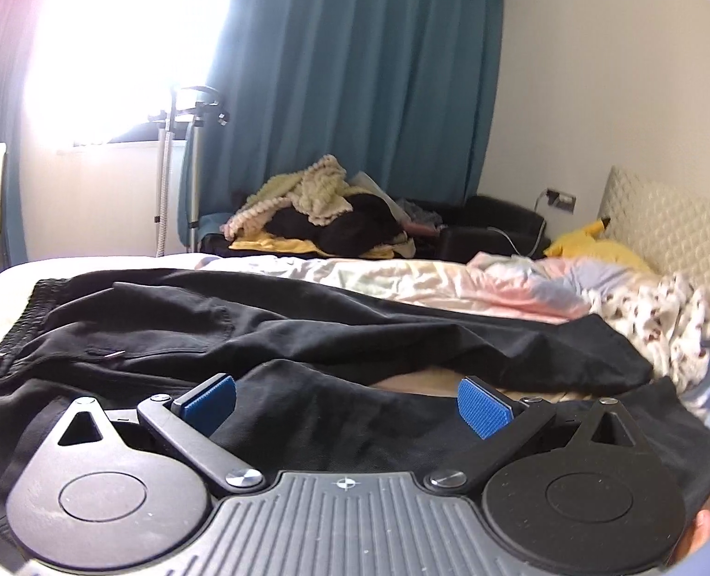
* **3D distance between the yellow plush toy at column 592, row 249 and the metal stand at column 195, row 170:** 1.41m
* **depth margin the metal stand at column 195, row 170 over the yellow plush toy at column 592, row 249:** 0.22m
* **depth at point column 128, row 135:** 1.28m
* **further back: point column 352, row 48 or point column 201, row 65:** Point column 352, row 48
